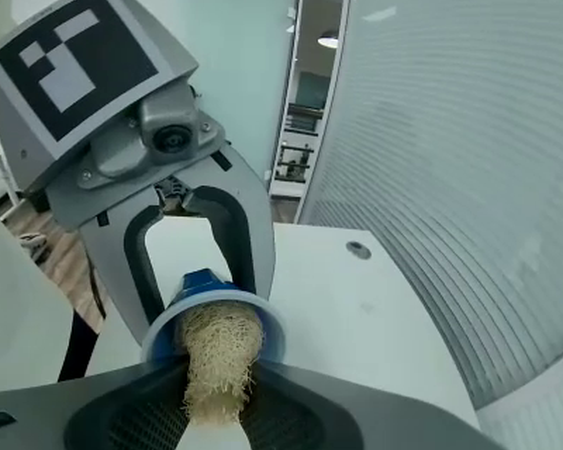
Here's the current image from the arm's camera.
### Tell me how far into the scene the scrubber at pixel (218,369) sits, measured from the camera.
0.061 metres

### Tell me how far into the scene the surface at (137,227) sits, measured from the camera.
0.103 metres

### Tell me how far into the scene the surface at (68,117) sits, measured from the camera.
0.060 metres

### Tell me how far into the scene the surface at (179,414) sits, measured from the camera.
0.056 metres

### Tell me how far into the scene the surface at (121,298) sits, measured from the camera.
0.094 metres

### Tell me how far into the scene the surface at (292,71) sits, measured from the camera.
1.566 metres

